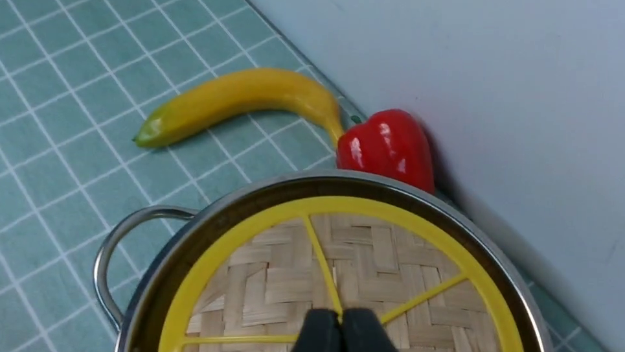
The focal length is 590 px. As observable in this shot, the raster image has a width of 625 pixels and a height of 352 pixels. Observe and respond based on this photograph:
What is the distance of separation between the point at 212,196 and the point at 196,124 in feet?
0.222

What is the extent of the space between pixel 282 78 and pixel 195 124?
9.2 cm

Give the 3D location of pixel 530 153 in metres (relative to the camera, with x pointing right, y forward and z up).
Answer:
(0.150, 0.403, 0.015)

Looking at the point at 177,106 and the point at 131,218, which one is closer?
the point at 131,218

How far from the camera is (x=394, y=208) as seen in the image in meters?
0.408

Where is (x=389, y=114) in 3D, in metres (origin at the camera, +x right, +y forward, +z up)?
(0.064, 0.489, 0.051)

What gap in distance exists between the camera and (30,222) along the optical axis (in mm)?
493

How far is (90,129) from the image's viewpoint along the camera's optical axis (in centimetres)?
54.5

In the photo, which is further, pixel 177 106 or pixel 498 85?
pixel 177 106

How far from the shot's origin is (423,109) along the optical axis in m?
0.475

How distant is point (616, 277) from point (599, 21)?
0.196 m

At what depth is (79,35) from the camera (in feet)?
1.970

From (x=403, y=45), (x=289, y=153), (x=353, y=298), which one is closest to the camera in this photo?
(x=353, y=298)

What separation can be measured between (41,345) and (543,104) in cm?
39.5

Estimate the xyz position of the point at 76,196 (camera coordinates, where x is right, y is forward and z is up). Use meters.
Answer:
(-0.203, 0.508, -0.018)

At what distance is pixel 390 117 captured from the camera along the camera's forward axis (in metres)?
0.486

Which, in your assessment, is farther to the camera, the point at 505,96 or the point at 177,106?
the point at 177,106

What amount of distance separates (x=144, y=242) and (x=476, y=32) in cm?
30.8

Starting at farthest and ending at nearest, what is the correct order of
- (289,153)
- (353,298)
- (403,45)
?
(289,153) → (403,45) → (353,298)

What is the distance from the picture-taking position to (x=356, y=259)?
382 millimetres

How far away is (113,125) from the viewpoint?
0.549m

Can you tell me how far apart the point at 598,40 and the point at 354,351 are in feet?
0.880

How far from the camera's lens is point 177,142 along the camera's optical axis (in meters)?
0.547
